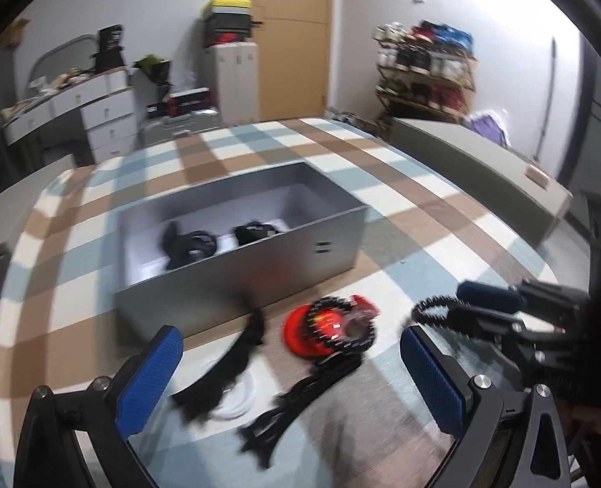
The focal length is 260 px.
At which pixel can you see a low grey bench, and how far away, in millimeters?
[478, 167], 380 millimeters

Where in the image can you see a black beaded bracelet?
[326, 330]

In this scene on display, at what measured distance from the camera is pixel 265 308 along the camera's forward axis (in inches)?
7.46

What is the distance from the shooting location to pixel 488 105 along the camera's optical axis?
105.4 cm

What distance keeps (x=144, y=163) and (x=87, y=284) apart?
0.307 metres

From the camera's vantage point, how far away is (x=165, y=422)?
0.115 m

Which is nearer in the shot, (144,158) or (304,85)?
(144,158)

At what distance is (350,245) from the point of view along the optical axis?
0.663 ft

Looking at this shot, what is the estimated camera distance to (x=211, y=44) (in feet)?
4.213

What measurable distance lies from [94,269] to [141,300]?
149mm

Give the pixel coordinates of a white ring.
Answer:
(243, 403)

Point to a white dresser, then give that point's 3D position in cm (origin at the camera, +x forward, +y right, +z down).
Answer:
(99,113), at (104.4, -120.1, -81.5)

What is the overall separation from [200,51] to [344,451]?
2275 mm

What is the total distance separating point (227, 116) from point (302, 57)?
3.576ft

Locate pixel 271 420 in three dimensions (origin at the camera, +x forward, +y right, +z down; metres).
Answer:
(0.119, -0.015, 0.099)

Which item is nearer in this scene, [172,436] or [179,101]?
[172,436]

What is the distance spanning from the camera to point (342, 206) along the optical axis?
0.702ft

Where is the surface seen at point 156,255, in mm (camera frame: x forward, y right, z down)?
(216, -136, 9)

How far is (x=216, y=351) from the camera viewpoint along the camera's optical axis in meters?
0.159

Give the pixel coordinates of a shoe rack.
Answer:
(428, 76)

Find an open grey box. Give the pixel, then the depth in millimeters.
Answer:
[249, 272], 160 millimeters

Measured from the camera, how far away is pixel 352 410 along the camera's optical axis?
0.433ft

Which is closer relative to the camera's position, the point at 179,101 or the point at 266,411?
the point at 266,411
